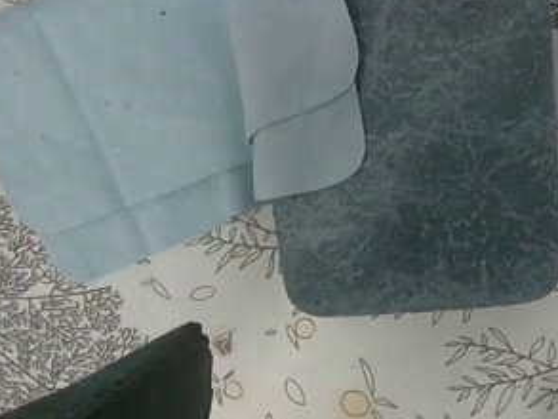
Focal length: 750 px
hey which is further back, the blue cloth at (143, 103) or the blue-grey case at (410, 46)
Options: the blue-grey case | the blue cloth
the blue cloth
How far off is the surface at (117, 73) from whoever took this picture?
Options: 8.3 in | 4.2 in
8.3 in
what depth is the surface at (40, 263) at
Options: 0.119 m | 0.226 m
0.226 m
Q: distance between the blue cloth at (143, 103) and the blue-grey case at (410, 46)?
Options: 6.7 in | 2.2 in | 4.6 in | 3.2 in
3.2 in
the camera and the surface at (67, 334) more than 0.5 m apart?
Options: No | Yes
No
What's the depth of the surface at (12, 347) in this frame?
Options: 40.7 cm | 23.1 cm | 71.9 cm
23.1 cm
